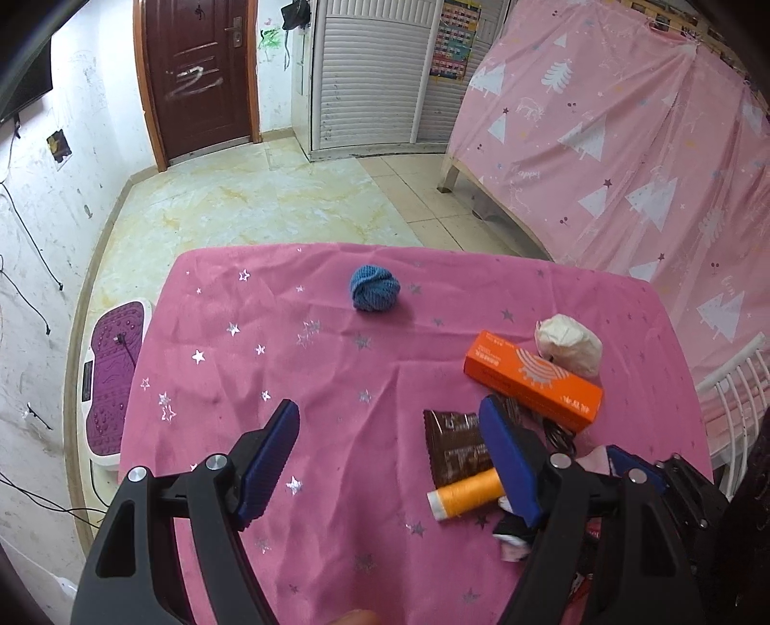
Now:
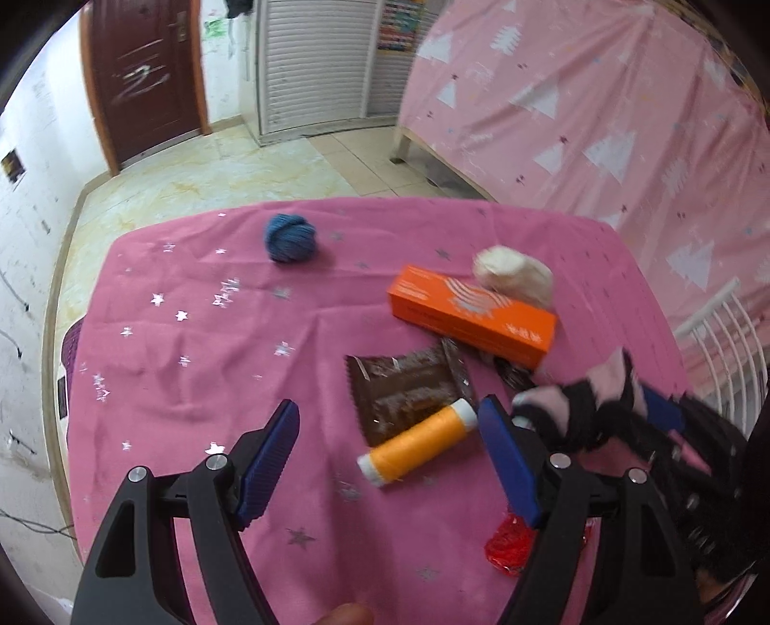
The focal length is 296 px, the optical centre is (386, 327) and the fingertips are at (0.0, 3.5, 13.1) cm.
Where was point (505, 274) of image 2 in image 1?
[564, 345]
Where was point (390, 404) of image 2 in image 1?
[459, 455]
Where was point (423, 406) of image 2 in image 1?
[485, 459]
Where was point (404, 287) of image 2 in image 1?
[481, 352]
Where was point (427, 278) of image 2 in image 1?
[501, 346]
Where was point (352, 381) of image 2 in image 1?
[427, 433]
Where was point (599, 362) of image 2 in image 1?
[629, 422]
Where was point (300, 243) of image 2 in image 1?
[386, 297]
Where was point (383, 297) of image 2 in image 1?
[456, 356]
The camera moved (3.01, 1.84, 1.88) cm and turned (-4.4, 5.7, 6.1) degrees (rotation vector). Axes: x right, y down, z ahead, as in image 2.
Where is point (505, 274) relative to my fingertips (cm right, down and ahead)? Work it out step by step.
Match in image 1: (564, 345)
Lens distortion: too large to triangulate
Estimated depth ≈ 16.4 cm
Right of the camera ≈ 7.1 cm
Down from the camera ≈ -3.2 cm
From the fingertips = (right, down, depth) - fingertips = (7.1, -3.2, 16.4) - (0.0, 3.5, 13.1) = (7.1, -6.7, 3.3) cm
Between the fingers? no
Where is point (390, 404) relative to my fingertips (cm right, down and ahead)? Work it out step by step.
Match in image 1: (459, 455)
Lens distortion: too large to triangulate
Estimated depth ≈ 13.9 cm
Right of the camera = (x - centre x) × depth / focal length = (390 - 386) × 13.9 / 296 = 0.2 cm
Down from the camera = (y - centre y) × depth / focal length = (404 - 327) × 13.9 / 296 = 3.6 cm
From the fingertips = (right, down, depth) - fingertips = (0.2, 3.6, 13.9) - (0.0, 3.5, 13.1) = (0.2, 0.1, 0.8) cm
Between the fingers? maybe
